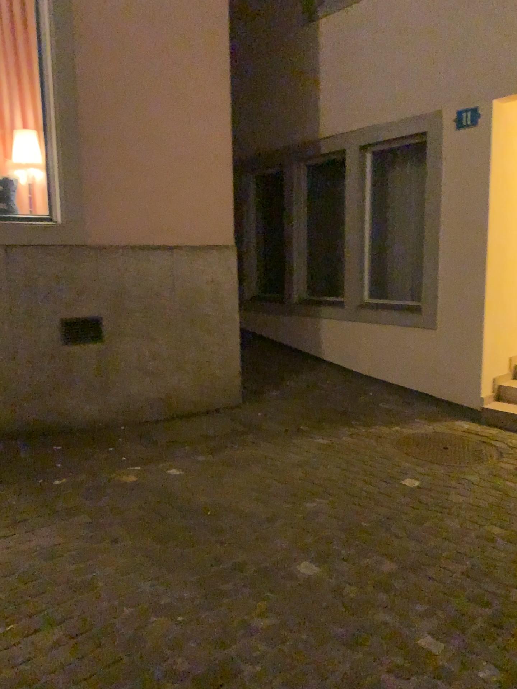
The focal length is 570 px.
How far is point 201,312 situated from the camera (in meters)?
4.85

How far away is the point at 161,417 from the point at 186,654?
109 inches

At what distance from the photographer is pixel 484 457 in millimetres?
3883

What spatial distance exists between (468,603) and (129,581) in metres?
1.38

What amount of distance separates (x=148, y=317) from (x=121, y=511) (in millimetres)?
1967

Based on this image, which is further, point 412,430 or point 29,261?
point 412,430

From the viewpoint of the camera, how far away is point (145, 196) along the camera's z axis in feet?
14.8

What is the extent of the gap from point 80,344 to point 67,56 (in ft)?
6.79

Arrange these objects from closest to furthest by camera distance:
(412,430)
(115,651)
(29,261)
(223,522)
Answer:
(115,651), (223,522), (29,261), (412,430)

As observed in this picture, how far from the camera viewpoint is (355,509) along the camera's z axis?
309 cm

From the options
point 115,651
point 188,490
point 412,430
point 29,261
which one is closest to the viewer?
point 115,651

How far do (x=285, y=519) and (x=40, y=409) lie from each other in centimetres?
218

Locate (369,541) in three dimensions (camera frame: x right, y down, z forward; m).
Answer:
(0.54, 0.98, 2.76)

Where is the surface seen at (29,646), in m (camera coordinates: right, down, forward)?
(-0.78, 1.06, 1.97)

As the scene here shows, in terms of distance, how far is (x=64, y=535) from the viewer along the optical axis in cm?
267

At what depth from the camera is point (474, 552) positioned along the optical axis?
2695mm

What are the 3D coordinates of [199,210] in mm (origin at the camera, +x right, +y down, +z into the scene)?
(-484, -1059, 4773)

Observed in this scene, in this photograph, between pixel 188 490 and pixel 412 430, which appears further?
pixel 412 430

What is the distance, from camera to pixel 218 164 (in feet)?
15.9

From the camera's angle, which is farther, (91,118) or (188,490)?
(91,118)

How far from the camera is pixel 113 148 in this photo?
4.32m

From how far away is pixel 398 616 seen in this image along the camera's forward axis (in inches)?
87.0

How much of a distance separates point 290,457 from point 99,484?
1244 millimetres
